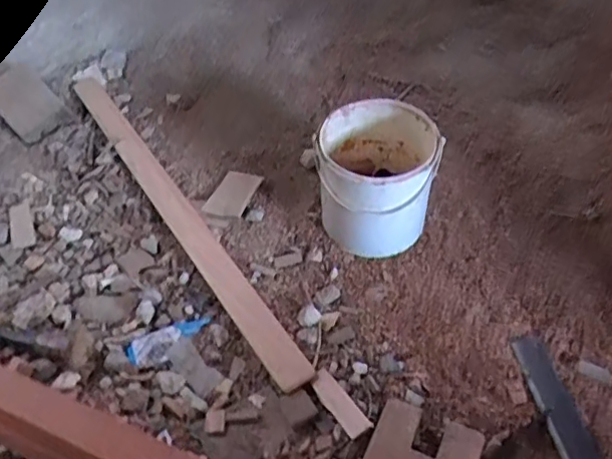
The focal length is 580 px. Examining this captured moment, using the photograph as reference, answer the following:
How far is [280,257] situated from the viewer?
983mm

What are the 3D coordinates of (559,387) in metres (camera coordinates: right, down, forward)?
(0.360, 0.225, 0.830)

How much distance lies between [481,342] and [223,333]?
1.270ft

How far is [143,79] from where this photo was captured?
1328mm

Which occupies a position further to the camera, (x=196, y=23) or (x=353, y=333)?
(x=196, y=23)

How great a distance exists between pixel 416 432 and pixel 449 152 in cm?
55.3

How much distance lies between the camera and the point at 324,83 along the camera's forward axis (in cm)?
126.8

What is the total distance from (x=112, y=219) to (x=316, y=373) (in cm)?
48.9

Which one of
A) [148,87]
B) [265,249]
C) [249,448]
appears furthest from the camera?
[148,87]

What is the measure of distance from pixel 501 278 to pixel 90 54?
1.074 meters

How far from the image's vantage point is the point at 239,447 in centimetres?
75.4

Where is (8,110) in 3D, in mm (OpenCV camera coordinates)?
(-651, -260, 1278)

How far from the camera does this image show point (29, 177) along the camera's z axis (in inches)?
45.26

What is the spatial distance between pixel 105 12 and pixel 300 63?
61.5 centimetres

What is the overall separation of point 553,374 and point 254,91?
81.7cm

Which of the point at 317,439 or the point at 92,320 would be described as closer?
the point at 317,439

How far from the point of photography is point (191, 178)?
1.118m

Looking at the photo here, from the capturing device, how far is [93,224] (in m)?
1.046

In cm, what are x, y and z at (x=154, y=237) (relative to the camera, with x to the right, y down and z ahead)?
(-26.6, 1.3, 102.0)

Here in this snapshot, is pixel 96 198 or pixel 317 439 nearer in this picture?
pixel 317 439

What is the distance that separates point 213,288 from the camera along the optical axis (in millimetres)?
927

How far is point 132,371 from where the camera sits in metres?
0.834

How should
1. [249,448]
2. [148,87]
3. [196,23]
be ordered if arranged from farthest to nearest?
[196,23] → [148,87] → [249,448]
